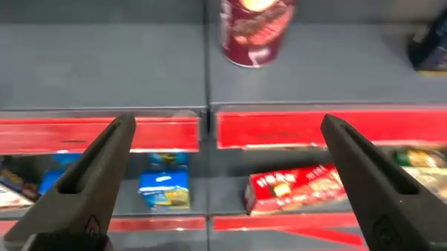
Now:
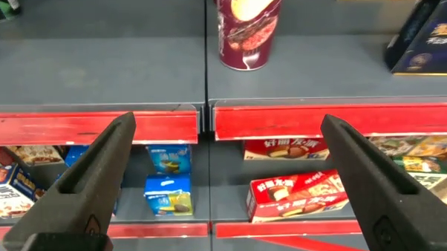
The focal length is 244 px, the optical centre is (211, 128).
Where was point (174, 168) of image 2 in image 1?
[170, 160]
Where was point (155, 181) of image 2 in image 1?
[151, 177]
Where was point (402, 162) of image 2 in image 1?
[407, 157]
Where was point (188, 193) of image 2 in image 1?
[186, 189]
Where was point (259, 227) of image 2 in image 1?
[258, 220]
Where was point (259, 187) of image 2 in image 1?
[259, 182]
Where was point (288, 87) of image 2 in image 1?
[300, 88]
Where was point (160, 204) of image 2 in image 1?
[156, 199]
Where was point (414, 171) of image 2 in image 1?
[419, 166]
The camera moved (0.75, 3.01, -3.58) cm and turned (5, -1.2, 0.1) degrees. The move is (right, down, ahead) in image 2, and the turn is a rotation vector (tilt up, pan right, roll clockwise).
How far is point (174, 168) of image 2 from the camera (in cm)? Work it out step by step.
Match in image 1: (170, 160)
Lens distortion: small
Without the rotation = (170, 160) rotated by (-5, 1.2, -0.1) degrees = (175, 182)
Parallax in y = 182 - 168 = 14 px
Pixels from centre = 182 - 128 = 54 px
Depth = (focal length * move down - pixels from centre * move ahead) / parallax = (244 * 3.01 - 54 * (-3.58)) / 14 = (734.44 - (-193.32)) / 14 = 927.76 / 14 = 66.3 cm
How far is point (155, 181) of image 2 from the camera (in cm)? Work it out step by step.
Match in image 1: (151, 177)
Lens distortion: small
Without the rotation = (151, 177) rotated by (-5, 1.2, -0.1) degrees = (155, 199)
Parallax in y = 199 - 181 = 18 px
Pixels from centre = 199 - 128 = 71 px
Depth = (focal length * move down - pixels from centre * move ahead) / parallax = (244 * 3.01 - 71 * (-3.58)) / 18 = (734.44 - (-254.18)) / 18 = 988.62 / 18 = 54.9 cm
